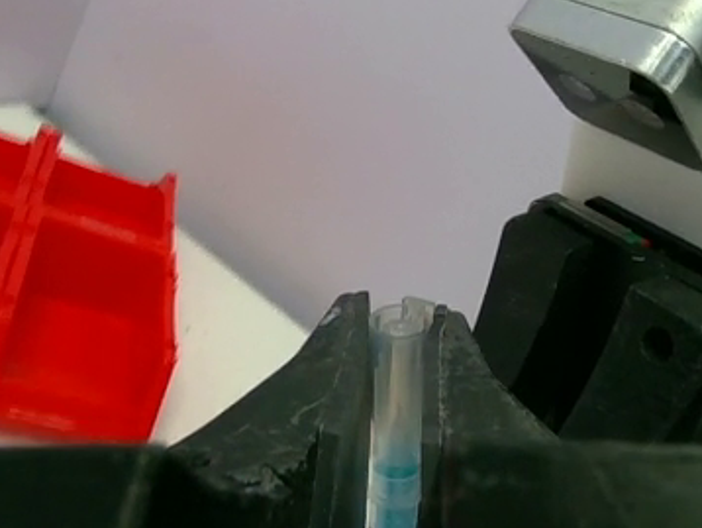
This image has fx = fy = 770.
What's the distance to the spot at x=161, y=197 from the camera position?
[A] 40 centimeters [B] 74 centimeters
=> [B]
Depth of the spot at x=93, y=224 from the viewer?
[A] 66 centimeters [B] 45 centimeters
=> [A]
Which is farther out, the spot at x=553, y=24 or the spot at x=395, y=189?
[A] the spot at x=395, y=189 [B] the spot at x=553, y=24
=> [A]
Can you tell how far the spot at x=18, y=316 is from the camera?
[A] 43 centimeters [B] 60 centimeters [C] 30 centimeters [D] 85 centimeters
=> [B]
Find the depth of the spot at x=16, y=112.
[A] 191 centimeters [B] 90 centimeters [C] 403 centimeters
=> [B]
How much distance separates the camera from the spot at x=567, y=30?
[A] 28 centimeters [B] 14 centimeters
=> [B]
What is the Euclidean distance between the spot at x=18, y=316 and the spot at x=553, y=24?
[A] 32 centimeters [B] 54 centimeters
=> [B]
